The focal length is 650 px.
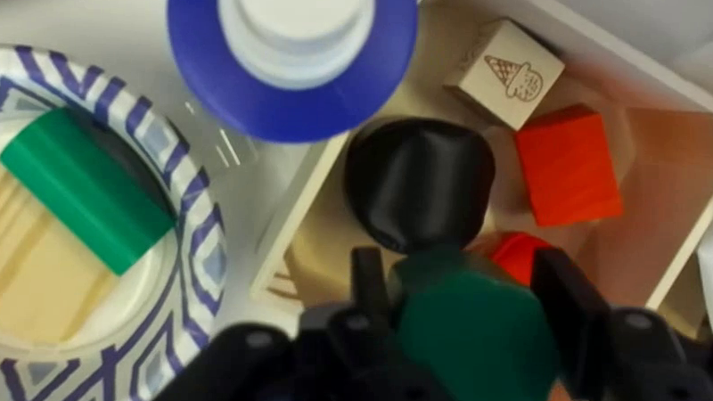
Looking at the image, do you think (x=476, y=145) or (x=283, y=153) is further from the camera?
(x=283, y=153)

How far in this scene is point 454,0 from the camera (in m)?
0.257

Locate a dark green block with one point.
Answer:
(479, 339)

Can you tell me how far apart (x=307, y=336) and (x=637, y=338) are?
61 millimetres

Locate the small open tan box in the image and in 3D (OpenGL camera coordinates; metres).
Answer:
[589, 35], at (0.078, 0.056, -0.224)

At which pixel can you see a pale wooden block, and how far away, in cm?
[28,259], 26.1 cm

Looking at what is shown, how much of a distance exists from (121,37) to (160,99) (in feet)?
0.092

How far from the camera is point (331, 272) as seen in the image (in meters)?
0.284

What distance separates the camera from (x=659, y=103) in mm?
258

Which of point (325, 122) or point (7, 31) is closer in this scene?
point (325, 122)

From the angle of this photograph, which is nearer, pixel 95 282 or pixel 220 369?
pixel 220 369

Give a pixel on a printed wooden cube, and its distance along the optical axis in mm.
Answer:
(511, 75), 252 mm

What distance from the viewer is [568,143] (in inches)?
10.14

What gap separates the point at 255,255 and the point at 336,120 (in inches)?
6.08

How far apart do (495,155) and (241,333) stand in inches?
7.38

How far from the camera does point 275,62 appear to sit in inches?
4.27

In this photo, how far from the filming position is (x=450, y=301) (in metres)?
0.146

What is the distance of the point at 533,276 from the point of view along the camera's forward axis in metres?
0.168

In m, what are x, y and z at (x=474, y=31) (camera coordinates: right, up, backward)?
(0.049, 0.070, -0.274)

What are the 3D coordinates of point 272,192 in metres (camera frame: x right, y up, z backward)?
(-0.036, 0.003, -0.279)

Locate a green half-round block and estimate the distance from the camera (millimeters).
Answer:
(85, 193), 236 millimeters

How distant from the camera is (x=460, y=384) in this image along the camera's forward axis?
144 mm
